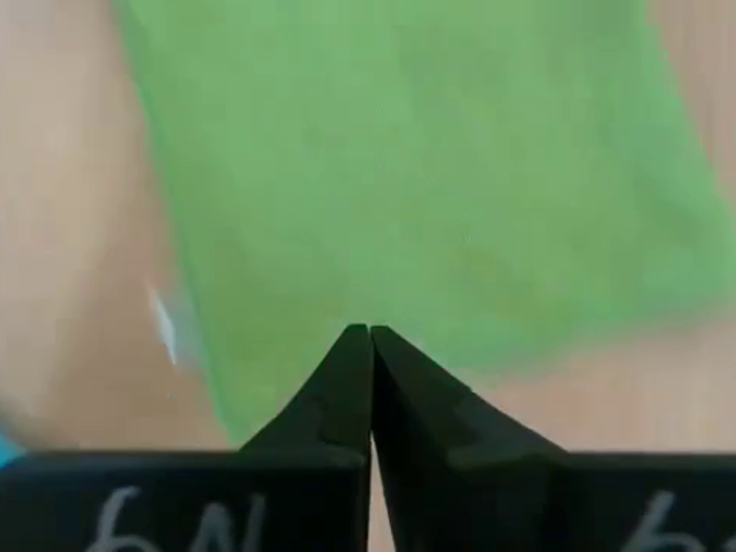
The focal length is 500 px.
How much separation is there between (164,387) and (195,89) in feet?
0.344

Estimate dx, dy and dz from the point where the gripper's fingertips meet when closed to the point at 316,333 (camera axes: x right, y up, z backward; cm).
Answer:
(-1.9, 0.0, -5.6)

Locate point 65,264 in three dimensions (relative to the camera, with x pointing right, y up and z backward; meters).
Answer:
(-0.102, 0.004, -0.158)

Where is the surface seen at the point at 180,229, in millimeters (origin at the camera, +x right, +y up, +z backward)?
(-64, 16, -165)

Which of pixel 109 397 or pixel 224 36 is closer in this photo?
pixel 109 397

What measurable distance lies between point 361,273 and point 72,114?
0.116 metres

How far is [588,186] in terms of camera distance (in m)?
0.188

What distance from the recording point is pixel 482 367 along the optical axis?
0.172m

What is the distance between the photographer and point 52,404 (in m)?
0.150

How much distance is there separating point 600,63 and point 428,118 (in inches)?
2.85

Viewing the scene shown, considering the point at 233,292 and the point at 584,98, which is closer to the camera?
the point at 233,292

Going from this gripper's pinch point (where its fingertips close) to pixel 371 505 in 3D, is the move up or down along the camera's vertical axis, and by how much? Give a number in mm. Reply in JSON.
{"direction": "down", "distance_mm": 54}

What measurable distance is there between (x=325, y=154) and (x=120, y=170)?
72mm

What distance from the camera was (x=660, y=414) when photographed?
7.00 inches

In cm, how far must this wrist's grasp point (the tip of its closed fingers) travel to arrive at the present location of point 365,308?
6.0

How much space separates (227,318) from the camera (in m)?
0.162

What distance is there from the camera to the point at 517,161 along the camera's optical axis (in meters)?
0.186

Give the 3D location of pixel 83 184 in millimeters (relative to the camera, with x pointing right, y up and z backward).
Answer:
(-98, 32, -163)

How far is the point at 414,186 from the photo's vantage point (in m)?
0.179

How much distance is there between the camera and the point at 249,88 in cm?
17.7

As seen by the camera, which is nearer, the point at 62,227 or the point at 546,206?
the point at 62,227

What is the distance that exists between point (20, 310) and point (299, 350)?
9.3 centimetres

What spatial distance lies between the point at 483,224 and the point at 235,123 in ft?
0.313

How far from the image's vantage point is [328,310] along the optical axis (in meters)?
0.168

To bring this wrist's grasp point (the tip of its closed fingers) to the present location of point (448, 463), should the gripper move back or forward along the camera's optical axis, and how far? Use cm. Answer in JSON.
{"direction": "back", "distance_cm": 5.2}
